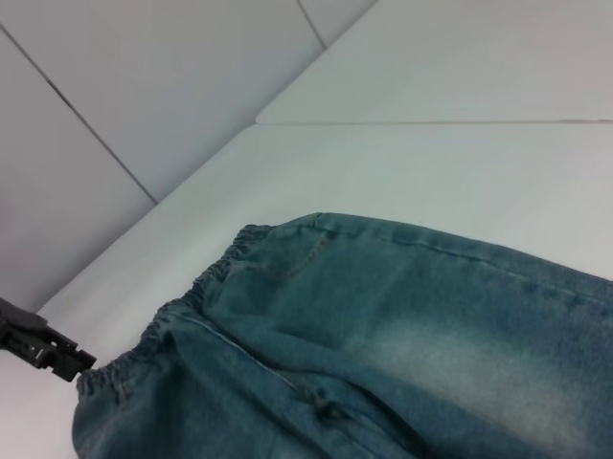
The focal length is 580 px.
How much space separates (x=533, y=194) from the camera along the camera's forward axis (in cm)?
42.1

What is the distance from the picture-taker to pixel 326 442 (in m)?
0.31

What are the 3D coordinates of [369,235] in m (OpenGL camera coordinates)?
(0.046, -0.004, -0.467)

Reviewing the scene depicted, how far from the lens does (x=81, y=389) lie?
0.49 m

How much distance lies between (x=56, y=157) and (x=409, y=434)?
665 mm

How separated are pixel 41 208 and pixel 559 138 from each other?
660mm

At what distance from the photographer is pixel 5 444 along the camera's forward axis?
22.75 inches

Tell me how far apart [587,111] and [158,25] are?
58.8 centimetres

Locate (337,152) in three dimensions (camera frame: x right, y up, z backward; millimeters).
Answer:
(29, 90, -664)

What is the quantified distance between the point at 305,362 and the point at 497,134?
27.6 centimetres

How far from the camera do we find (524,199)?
0.42 m

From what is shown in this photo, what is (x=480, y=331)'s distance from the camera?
1.136ft

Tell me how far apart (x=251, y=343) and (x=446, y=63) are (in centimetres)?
43.2

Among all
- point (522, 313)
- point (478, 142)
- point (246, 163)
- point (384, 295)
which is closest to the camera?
point (522, 313)

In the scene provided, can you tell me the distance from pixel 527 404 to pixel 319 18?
31.21 inches

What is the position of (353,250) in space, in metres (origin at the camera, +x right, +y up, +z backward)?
(0.033, -0.016, -0.465)

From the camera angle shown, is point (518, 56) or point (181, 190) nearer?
point (518, 56)

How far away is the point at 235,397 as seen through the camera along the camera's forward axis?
1.292ft

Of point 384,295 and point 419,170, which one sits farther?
point 419,170

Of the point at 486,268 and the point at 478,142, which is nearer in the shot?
the point at 486,268

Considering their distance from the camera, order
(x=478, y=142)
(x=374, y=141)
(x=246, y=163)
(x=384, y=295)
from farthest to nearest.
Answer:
(x=246, y=163)
(x=374, y=141)
(x=478, y=142)
(x=384, y=295)

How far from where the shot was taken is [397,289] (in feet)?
1.34

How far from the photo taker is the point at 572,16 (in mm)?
598
